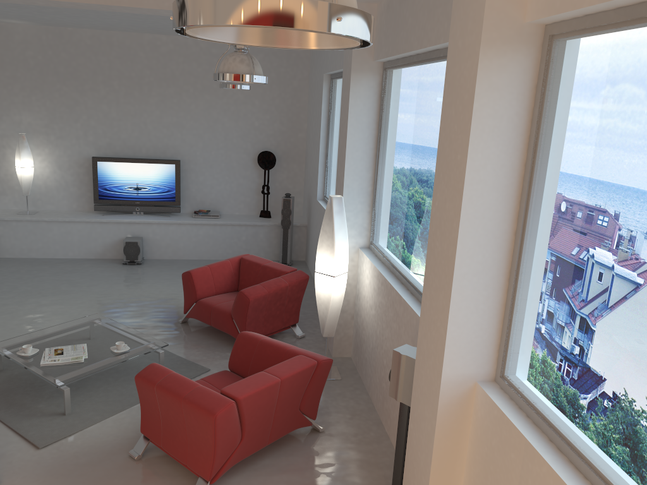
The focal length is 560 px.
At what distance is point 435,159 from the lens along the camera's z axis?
13.1ft

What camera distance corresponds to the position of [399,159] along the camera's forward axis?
15.8 feet

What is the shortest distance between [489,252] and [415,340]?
132cm

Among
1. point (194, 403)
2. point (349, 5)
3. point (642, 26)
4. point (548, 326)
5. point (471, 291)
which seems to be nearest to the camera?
point (349, 5)

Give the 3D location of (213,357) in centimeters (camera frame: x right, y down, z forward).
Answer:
(-112, 118, 575)

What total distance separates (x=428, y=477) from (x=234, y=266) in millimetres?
4092

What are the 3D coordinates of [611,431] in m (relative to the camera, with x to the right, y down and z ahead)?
(1.10, 0.72, 2.13)

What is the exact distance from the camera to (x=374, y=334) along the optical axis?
5014 millimetres

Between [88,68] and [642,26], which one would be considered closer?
[642,26]

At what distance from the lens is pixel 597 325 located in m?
2.22

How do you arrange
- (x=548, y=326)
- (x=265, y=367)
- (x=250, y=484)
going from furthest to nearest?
(x=265, y=367), (x=250, y=484), (x=548, y=326)

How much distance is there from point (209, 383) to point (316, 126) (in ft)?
16.4

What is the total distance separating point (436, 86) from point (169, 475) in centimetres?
333

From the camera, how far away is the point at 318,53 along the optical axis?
837 cm

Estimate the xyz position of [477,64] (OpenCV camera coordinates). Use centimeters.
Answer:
(71, -82, 258)

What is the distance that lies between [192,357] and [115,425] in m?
1.32

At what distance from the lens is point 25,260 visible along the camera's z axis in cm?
861

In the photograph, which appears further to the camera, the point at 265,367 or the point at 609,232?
the point at 265,367

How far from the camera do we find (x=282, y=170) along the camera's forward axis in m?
9.65

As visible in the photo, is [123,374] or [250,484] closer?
[250,484]

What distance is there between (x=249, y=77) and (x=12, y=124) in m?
6.68

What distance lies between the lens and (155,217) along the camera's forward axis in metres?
9.07

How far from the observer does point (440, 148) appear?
3.01 metres
